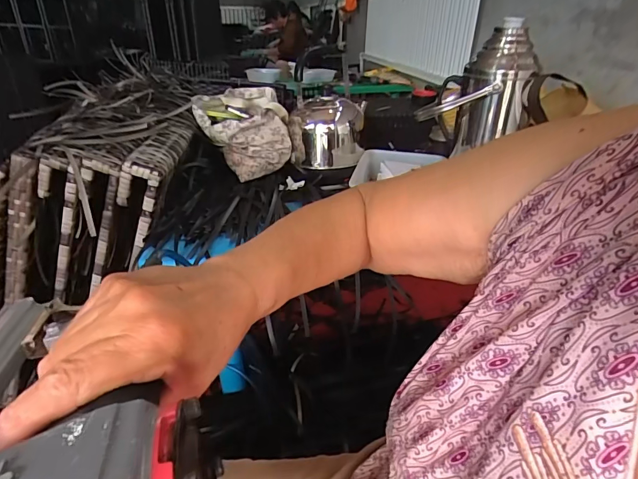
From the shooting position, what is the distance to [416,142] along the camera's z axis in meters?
1.28

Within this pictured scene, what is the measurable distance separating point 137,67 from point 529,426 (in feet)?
4.31

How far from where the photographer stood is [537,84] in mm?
775

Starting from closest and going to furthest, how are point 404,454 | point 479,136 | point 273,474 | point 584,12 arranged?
point 404,454 → point 273,474 → point 479,136 → point 584,12

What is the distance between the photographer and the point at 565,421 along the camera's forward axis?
17.2cm

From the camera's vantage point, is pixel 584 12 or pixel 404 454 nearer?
pixel 404 454

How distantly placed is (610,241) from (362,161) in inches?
33.18

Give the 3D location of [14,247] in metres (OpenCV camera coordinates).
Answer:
(-0.601, 0.015, 0.779)

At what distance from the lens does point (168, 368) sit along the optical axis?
0.20 m

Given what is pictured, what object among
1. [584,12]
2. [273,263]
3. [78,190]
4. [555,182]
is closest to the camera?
[555,182]

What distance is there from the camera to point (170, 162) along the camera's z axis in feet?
2.42

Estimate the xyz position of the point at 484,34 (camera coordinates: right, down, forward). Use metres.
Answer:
(0.766, -0.948, 1.827)

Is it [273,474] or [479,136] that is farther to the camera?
[479,136]

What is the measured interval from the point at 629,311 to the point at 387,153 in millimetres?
909

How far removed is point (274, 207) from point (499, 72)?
541 mm

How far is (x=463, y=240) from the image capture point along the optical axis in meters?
0.30

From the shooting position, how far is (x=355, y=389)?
991 mm

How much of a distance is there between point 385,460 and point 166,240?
55.1cm

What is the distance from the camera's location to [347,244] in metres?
0.38

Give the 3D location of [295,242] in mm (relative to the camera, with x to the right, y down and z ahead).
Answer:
(-20, 3, 337)

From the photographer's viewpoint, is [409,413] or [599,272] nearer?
[599,272]

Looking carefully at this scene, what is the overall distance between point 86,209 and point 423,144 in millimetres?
973

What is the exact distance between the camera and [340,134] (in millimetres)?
1029
